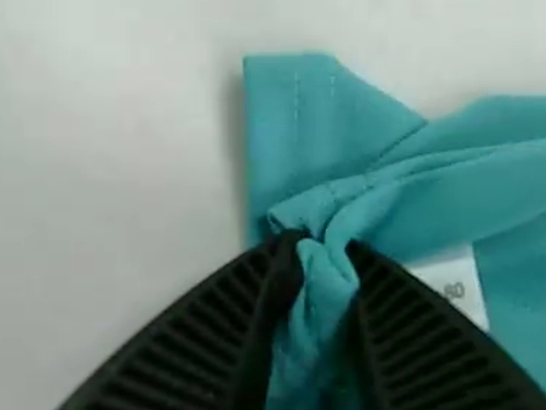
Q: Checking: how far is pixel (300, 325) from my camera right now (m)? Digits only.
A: 0.122
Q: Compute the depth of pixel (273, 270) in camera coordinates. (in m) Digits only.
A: 0.119
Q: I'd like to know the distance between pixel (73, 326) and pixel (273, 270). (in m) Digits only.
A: 0.053
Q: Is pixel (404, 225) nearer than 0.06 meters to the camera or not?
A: No
